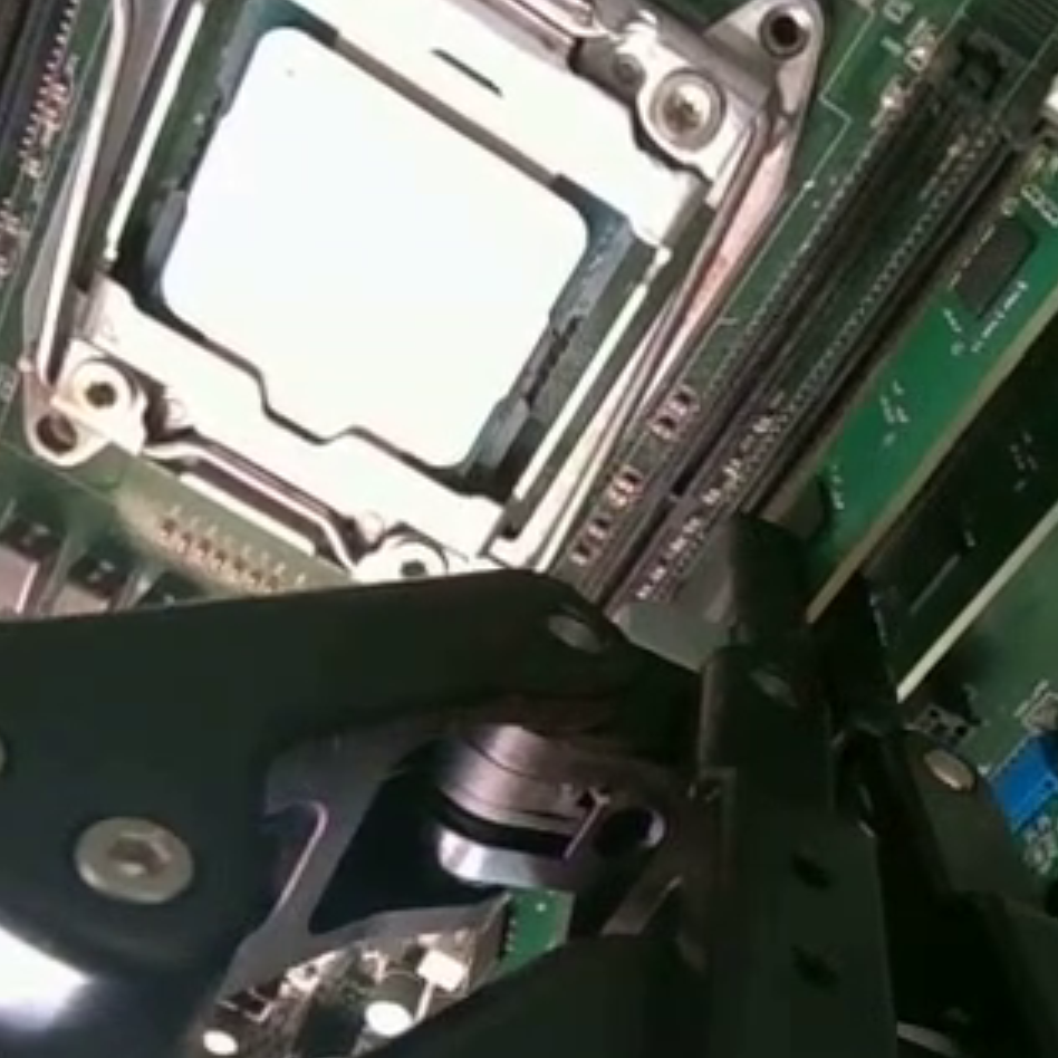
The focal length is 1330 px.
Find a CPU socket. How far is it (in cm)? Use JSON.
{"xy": [420, 199], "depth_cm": 15.6}
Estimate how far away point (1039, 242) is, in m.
0.15
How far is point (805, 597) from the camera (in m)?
0.15
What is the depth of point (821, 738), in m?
0.12
